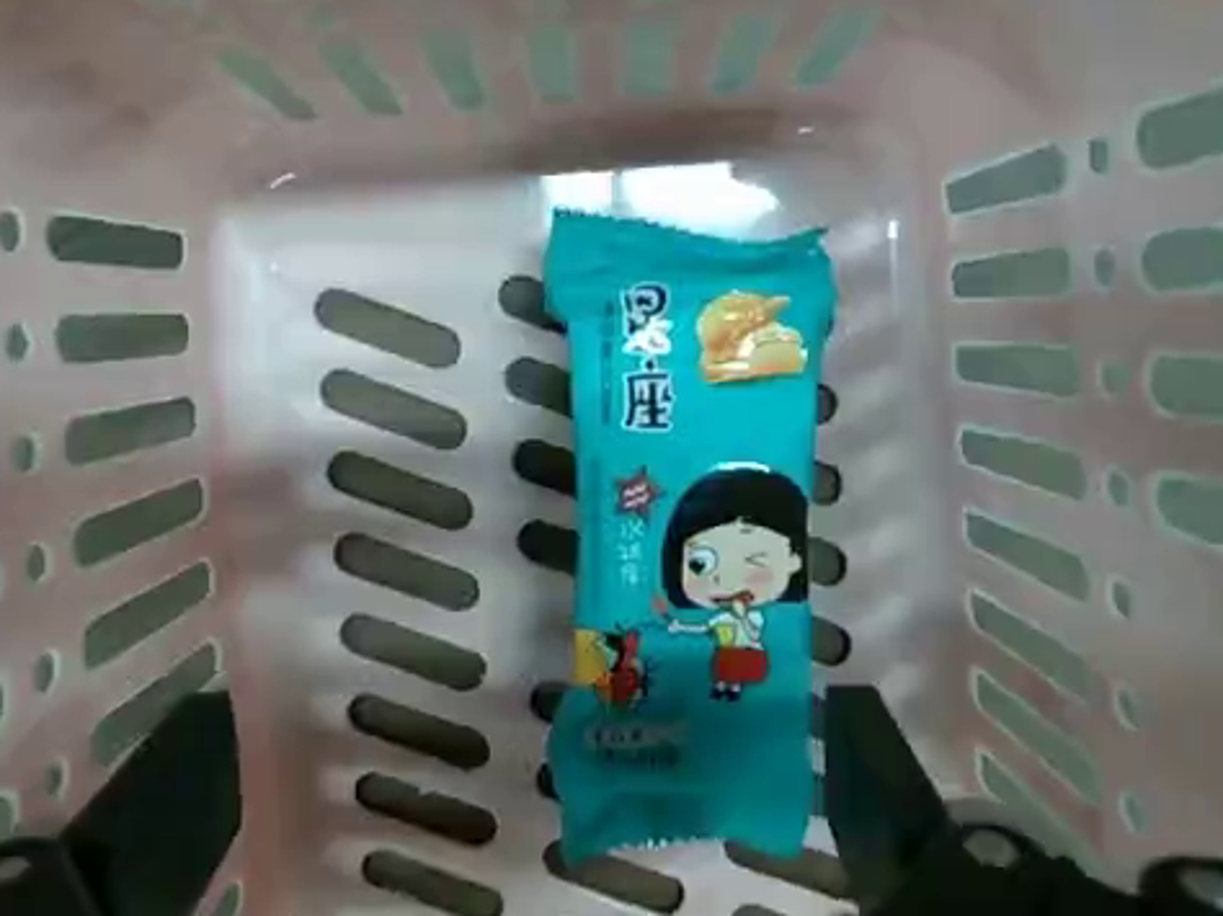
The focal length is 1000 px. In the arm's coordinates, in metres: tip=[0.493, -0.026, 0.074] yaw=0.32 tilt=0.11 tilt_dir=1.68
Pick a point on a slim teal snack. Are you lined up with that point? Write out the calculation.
Slim teal snack: at (687, 535)
Spot straight below the gripper: (550, 587)
Error right in the picture ~ 0.027 m
Error up in the picture ~ 0.018 m
Picture right, in the arm's axes = (cos(yaw), sin(yaw)) = (cos(0.32), sin(0.32)) = (0.949, 0.315)
Picture up, in the arm's axes = (-sin(yaw), cos(yaw)) = (-0.315, 0.949)
Move = error right * picture right + error up * picture up = 0.027 * (0.949, 0.315) + 0.018 * (-0.315, 0.949) = (0.020, 0.026) m
Goal = tip + move = (0.493, -0.026) + (0.020, 0.026) = (0.513, 0.000) m
Length of the move = sqrt(0.020**2 + 0.026**2) = 0.033 m
Lined up (within 0.02 m)? 0.033 >= 0.02, so no
